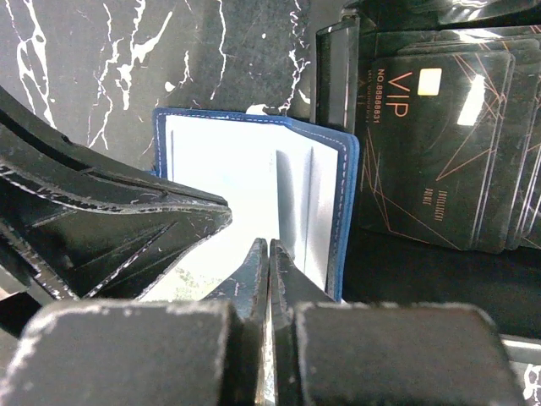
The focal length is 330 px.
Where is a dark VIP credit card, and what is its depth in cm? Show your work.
Location: (434, 105)
Edges: (407, 237), (444, 53)
Size in the image = sqrt((444 - 407)^2 + (237 - 53)^2) = 188 px
Real size: about 8.5 cm
Distance from the camera = focal length * real size / size in the image = 330 * 8.5 / 188 = 14.9 cm
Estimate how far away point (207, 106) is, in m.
0.19
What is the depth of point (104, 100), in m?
0.21
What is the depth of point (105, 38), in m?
0.20
